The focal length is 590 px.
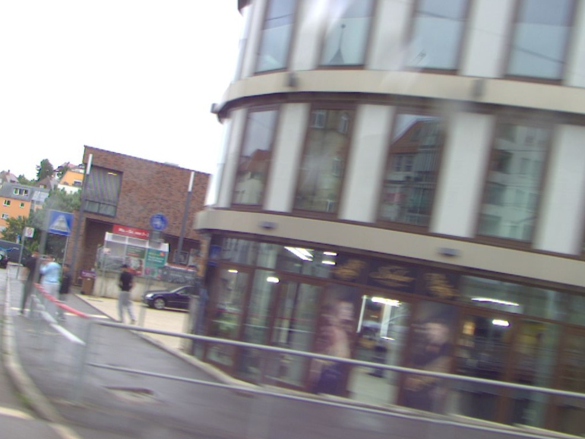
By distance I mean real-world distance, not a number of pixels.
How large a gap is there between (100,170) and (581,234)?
33962 mm

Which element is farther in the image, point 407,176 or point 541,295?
point 541,295

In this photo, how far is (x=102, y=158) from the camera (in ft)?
129

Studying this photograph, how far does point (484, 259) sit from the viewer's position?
10737 mm

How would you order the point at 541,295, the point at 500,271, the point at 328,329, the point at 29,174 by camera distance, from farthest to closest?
the point at 29,174
the point at 541,295
the point at 328,329
the point at 500,271

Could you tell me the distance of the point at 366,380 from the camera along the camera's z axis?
1312 cm

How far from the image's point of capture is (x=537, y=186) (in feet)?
37.1

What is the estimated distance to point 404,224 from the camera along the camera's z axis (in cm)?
1127

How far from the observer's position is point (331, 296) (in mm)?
11502

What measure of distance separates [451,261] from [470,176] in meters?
1.58

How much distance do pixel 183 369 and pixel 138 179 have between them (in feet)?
103

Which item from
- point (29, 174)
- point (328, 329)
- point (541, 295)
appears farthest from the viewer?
point (29, 174)

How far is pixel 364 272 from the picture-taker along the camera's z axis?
11.3 meters

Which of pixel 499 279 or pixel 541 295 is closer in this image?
pixel 499 279

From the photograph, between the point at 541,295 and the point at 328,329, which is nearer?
the point at 328,329

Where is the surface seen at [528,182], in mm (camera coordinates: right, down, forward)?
(4420, -646, 11543)

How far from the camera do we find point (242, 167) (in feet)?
43.4

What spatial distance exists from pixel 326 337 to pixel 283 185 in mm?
3174

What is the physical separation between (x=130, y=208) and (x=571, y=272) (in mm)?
33276

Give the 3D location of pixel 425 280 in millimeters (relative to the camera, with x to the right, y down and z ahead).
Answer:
(2451, 1101, 11040)

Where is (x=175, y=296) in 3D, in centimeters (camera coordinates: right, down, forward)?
(-595, 371, 2914)

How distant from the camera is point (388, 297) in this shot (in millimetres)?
11135

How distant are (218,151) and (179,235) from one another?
26713 mm
